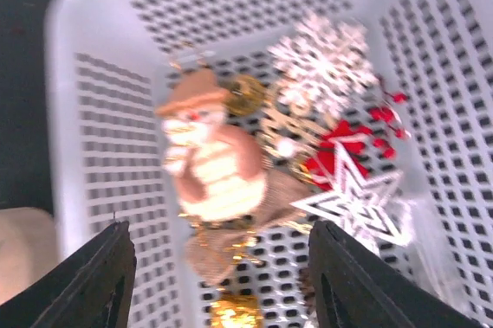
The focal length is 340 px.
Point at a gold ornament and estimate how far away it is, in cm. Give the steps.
Location: (237, 312)
Endpoints: (210, 310), (260, 310)
Size in pixels = 260 - 210 = 50 px
Real size ~ 3.6 cm
Distance = focal length * real size / size in pixels = 340 * 3.6 / 50 = 24.5 cm
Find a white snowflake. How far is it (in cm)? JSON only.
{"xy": [324, 64], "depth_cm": 27.4}
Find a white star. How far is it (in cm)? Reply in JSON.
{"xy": [359, 202], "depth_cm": 24.7}
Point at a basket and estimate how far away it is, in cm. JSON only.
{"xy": [94, 103], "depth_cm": 23.5}
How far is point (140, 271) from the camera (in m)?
0.232
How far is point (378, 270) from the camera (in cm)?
6.4
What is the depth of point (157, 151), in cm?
28.5
